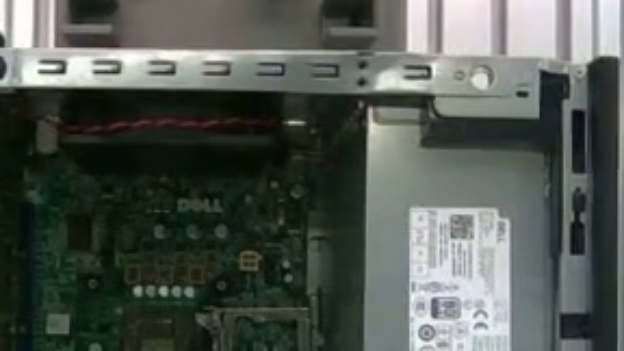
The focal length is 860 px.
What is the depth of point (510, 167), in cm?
36.2
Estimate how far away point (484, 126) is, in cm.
35.8
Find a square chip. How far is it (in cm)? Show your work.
Position in the image: (157, 339)
Edge pixels: (122, 346), (196, 346)
Size in the image = 196 − 122 = 74 px
True size ≈ 4.2 cm
Depth = focal length × true size / size in the image = 860 × 4.2 / 74 = 48.8 cm
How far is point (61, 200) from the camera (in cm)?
49.9
